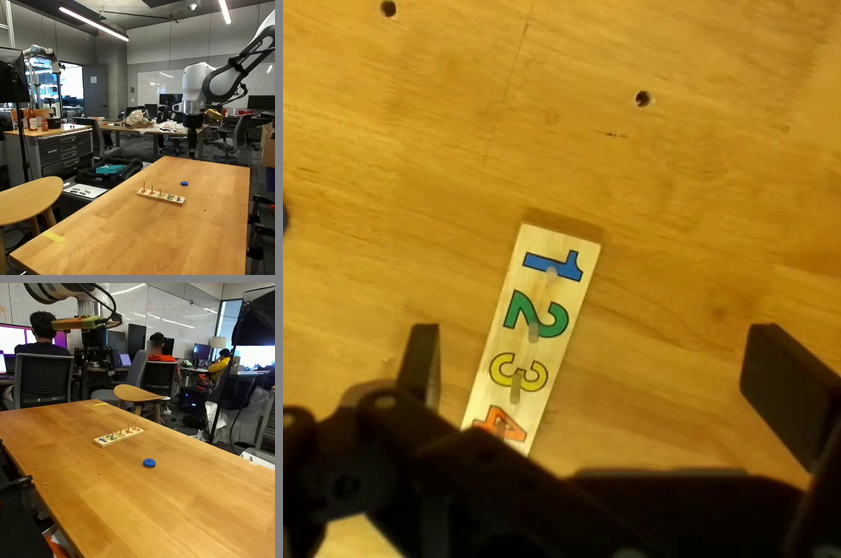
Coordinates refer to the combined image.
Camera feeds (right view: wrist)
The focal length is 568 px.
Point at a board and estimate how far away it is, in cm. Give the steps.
Position in the image: (511, 346)
Edges: (491, 324), (566, 350)
Size in pixels = sqrt((566 - 491)^2 + (350 - 324)^2) = 79 px
Actual size: about 5.7 cm
Depth = focal length * actual size / size in pixels = 568 * 5.7 / 79 = 41.0 cm
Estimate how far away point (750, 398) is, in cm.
15.9
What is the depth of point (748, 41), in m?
0.335
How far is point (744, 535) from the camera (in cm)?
8.3
